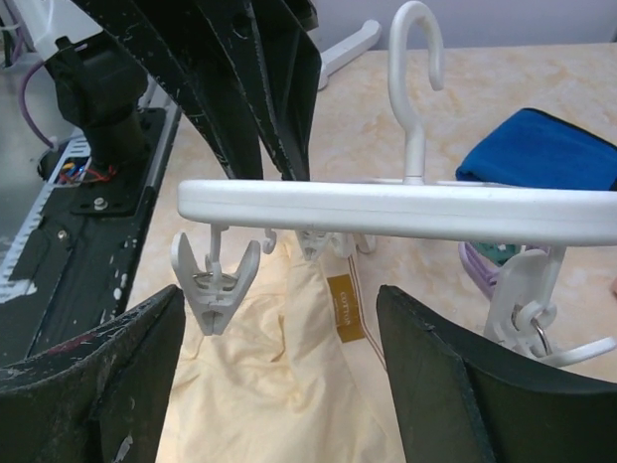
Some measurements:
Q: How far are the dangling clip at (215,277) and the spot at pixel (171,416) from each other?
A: The straight-line distance between the dangling clip at (215,277) and the spot at pixel (171,416) is 21.9 cm.
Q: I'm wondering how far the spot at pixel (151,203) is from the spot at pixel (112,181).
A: From the spot at pixel (112,181) to the spot at pixel (151,203) it is 5.5 cm.
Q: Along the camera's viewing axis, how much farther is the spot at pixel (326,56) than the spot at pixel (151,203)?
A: The difference in camera distance, the spot at pixel (326,56) minus the spot at pixel (151,203), is 17.2 cm.
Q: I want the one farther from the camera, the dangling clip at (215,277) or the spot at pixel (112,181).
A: Comparing how far the dangling clip at (215,277) and the spot at pixel (112,181) are from the camera, the farther is the spot at pixel (112,181).
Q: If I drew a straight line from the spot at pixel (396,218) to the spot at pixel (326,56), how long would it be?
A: Going straight from the spot at pixel (396,218) to the spot at pixel (326,56) covers 60.2 cm.
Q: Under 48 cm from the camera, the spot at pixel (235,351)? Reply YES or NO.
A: YES
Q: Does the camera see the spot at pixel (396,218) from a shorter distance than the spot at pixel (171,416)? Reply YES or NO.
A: YES
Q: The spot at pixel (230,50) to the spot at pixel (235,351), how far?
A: The vector from the spot at pixel (230,50) to the spot at pixel (235,351) has a length of 24.4 cm.
